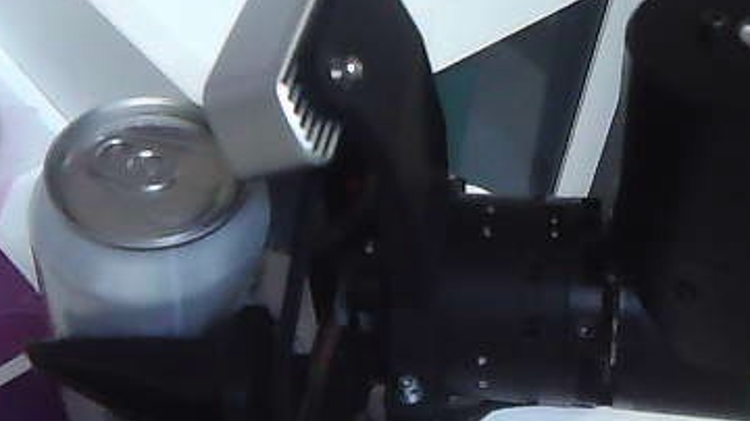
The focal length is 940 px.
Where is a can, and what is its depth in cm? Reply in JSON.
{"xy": [148, 236], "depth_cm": 24.2}
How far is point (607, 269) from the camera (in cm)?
23.9
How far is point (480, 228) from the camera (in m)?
0.25
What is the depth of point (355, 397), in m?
0.24
